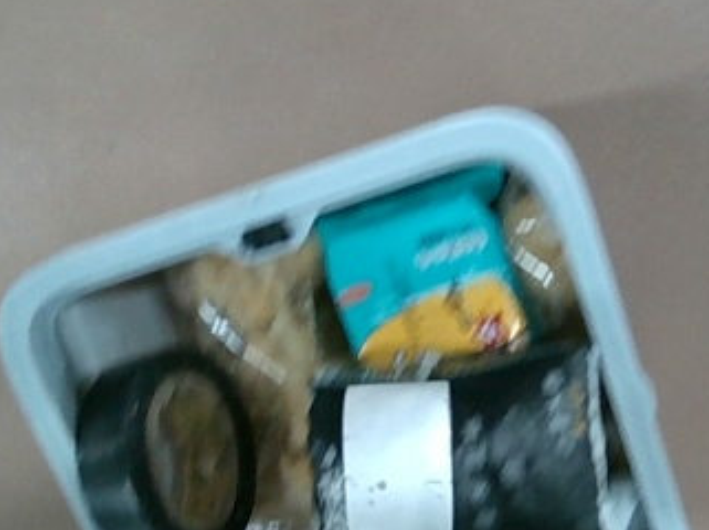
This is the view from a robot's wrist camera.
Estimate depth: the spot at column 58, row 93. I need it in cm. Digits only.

33.7

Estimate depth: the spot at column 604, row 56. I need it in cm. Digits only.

29.3

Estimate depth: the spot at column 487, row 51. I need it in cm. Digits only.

30.2

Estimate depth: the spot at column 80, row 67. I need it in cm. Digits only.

33.4

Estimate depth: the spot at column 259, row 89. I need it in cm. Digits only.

32.1

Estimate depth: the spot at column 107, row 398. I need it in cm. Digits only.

23.5

